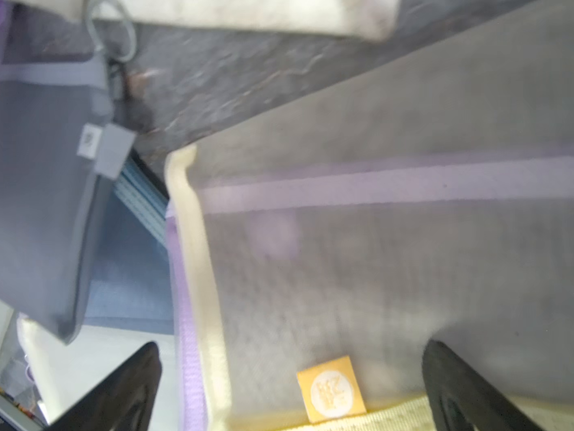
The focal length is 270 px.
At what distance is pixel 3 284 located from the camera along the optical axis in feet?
0.472

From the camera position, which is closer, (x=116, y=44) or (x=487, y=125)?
(x=487, y=125)

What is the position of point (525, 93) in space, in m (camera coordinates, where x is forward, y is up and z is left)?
(0.070, 0.030, -0.063)

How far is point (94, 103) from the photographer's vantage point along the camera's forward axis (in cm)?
12.3

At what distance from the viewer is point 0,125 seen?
14.2 centimetres

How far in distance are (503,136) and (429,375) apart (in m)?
0.075

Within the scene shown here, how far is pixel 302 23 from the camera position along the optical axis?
0.085 meters

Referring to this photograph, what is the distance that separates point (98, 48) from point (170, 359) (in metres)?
0.153

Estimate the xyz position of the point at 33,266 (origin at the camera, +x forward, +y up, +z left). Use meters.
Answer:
(0.135, -0.023, 0.122)

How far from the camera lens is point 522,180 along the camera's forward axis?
7.5 centimetres

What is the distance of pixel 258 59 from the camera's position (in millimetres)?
99

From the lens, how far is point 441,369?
86mm

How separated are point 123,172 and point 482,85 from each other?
0.472 feet

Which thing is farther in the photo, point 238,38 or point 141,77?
point 141,77

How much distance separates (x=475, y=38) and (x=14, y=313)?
14.85 inches

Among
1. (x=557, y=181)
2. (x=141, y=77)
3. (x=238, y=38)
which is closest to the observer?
(x=557, y=181)

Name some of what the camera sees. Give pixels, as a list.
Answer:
- cream-trimmed grey mesh pencil pouch (405, 263)

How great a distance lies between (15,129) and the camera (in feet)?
0.455
